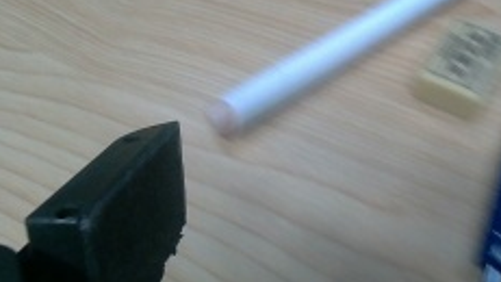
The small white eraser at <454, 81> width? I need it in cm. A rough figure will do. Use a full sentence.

To fit around the small white eraser at <454, 81>, the fingers should spread 2cm.

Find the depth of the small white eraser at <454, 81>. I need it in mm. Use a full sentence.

Seen from the camera, the small white eraser at <454, 81> lies at a depth of 153mm.

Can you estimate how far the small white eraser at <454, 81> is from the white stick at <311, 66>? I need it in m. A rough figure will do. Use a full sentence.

The Euclidean distance from the white stick at <311, 66> to the small white eraser at <454, 81> measures 0.05m.

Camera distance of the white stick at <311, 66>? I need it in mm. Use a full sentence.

The white stick at <311, 66> appears at a camera distance of 162mm.

